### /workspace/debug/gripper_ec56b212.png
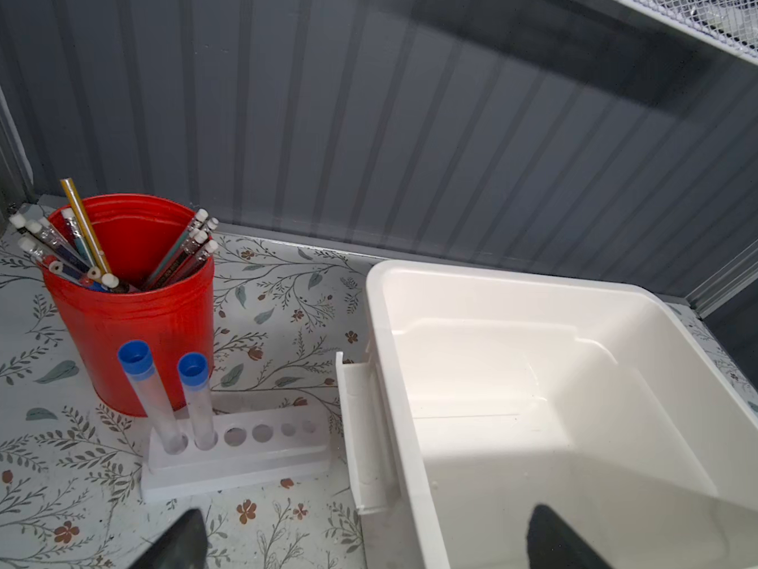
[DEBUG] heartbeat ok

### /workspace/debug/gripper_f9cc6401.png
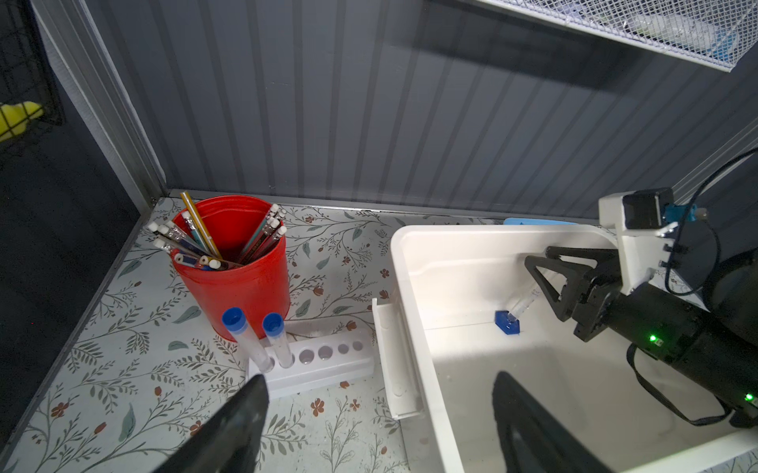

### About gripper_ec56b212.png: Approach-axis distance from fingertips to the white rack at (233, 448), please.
Around 16.6 cm forward.

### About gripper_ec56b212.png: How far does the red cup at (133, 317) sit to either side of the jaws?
I'd say 15.2 cm left.

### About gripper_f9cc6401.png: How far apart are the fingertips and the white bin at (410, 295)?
Around 15.0 cm, I'd say.

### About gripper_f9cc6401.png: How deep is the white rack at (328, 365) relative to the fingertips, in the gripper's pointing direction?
15.4 cm in the pointing direction.

